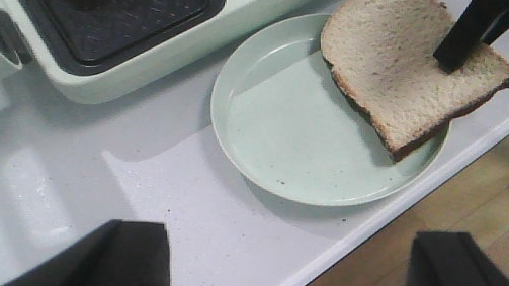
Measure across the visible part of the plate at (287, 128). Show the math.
True size ≈ 17.2 cm
Opposite edges: (236, 49), (390, 193)
Size in pixels = √((390 − 236)² + (193 − 49)²) = 211 px
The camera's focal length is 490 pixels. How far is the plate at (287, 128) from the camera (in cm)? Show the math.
Distance from the camera = focal length × true size / size in pixels = 490 × 17.2 / 211 = 39.9 cm
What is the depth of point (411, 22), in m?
0.397
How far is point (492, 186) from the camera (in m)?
1.233
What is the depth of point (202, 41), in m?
0.387
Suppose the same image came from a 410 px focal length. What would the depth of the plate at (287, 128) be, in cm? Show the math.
Distance from the camera = focal length × true size / size in pixels = 410 × 17.2 / 211 = 33.4 cm
